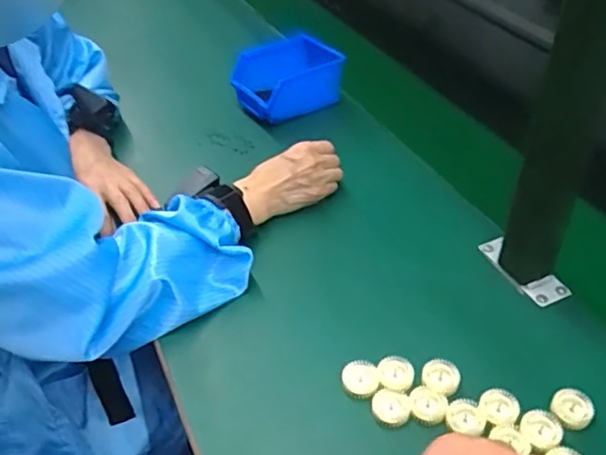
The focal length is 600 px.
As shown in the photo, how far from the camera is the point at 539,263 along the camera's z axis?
590 mm

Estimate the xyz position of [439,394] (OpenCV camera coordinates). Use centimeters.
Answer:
(11.5, 14.0, 49.7)

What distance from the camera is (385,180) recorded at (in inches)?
28.87

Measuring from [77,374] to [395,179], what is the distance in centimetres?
43.3

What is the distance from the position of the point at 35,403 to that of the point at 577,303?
0.568 meters

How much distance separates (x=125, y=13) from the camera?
105.7cm

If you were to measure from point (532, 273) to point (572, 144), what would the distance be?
138 mm

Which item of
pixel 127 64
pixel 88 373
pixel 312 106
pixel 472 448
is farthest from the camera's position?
pixel 127 64

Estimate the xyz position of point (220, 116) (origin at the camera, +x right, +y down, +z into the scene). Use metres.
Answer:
(-0.161, -0.220, 1.201)

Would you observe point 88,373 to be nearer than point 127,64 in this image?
Yes

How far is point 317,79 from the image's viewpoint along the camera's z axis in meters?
0.791

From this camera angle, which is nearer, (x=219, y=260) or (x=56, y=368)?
(x=219, y=260)

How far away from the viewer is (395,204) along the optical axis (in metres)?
0.698

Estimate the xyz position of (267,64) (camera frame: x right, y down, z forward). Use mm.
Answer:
(-46, -216, 799)

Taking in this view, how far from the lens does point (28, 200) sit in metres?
0.506

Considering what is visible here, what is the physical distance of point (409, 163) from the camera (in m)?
0.756

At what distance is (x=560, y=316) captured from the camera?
57.2 centimetres

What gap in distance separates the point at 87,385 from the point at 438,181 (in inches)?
18.91

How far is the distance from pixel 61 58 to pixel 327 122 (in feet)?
1.082

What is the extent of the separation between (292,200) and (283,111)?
18.2 cm

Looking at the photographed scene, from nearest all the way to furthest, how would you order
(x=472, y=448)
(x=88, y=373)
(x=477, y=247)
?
(x=472, y=448), (x=477, y=247), (x=88, y=373)

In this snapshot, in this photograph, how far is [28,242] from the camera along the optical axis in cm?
50.1

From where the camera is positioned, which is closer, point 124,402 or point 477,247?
point 477,247
